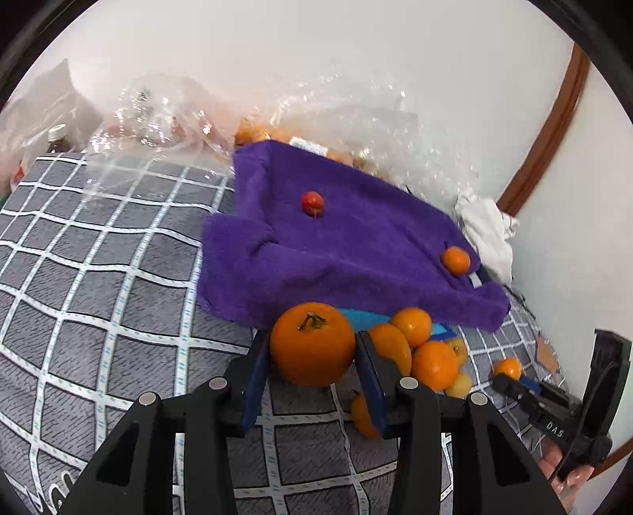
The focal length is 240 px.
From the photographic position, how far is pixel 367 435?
112mm

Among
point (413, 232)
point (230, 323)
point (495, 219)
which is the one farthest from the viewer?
point (495, 219)

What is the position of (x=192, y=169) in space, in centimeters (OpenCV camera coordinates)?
(-12.2, -10.7, 21.0)

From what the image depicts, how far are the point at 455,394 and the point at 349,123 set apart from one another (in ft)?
1.356

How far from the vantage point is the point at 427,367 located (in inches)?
5.77

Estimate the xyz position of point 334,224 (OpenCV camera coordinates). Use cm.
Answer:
(2.2, -5.1, 24.3)

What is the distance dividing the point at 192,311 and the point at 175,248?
0.166 ft

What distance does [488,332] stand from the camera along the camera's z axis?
245 mm

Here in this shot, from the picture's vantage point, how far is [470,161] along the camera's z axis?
0.474 m

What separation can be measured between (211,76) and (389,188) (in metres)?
0.353

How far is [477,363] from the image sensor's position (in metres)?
0.197

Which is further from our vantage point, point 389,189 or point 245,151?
point 389,189

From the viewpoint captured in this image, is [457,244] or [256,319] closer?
[256,319]

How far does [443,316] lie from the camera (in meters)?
0.205

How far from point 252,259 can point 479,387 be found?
0.751 feet

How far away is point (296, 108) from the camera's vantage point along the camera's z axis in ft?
1.043

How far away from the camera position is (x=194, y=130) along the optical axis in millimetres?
212

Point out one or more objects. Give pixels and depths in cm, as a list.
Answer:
- large stemmed orange (313, 344): 10.1 cm
- purple towel (356, 254): 22.4 cm
